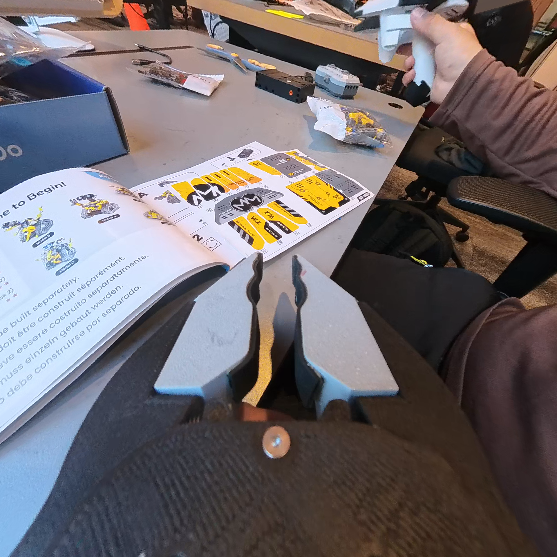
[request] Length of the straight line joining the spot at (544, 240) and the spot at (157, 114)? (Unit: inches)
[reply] It comes to 21.1 inches.
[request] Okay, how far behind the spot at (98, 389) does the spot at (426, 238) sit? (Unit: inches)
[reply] 23.4 inches, approximately.
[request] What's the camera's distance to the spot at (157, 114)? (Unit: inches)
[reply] 12.8 inches from the camera.
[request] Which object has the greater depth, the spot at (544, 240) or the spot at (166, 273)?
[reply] The spot at (544, 240) is the farther one.
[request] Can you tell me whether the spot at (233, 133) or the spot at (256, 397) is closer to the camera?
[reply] The spot at (256, 397) is closest.
